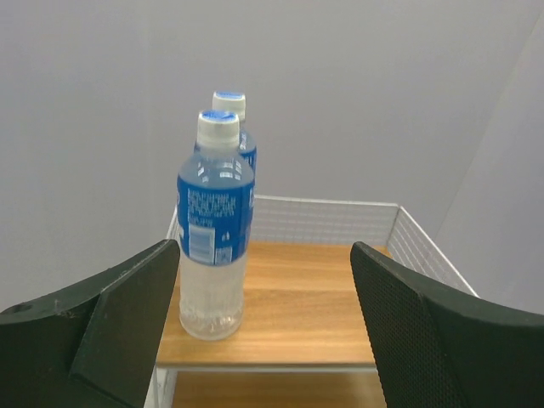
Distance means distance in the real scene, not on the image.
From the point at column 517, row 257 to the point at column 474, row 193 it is 19 centimetres.
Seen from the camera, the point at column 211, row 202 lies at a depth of 24 centimetres.
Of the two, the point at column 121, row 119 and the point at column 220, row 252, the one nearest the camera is the point at column 220, row 252.
